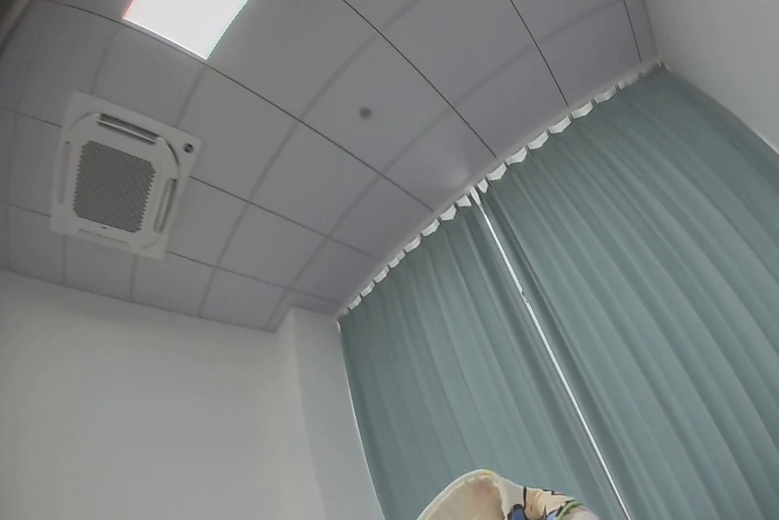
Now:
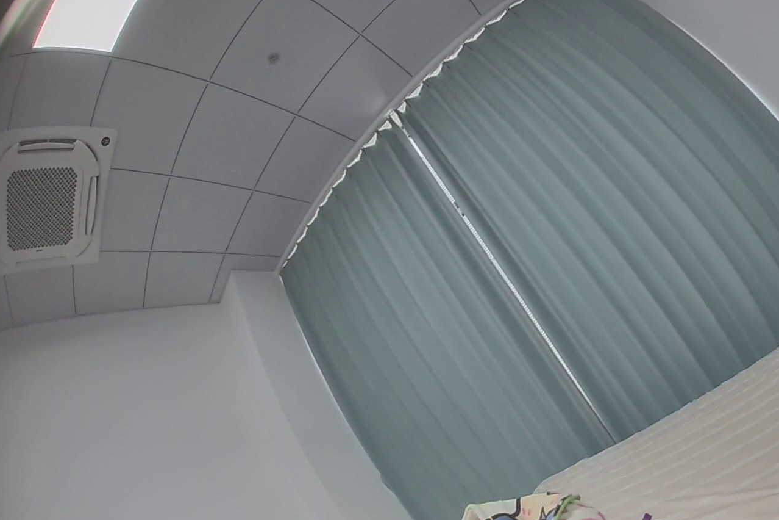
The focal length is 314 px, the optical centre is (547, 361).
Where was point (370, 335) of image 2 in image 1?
[414, 406]
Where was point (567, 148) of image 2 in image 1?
[643, 255]
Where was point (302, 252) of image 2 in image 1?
[364, 306]
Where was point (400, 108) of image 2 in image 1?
[481, 187]
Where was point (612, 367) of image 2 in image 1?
[662, 491]
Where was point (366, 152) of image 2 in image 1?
[442, 224]
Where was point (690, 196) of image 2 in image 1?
[765, 319]
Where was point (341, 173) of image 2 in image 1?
[414, 238]
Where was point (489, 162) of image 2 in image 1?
[562, 258]
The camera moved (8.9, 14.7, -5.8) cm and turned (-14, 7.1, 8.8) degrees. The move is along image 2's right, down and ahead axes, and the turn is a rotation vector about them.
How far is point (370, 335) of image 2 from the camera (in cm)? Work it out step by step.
Match in image 1: (414, 406)
Lens distortion: too large to triangulate
Estimated depth: about 195.9 cm
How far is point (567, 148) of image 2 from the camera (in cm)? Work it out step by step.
Match in image 1: (643, 255)
Lens distortion: too large to triangulate
Estimated depth: about 141.6 cm
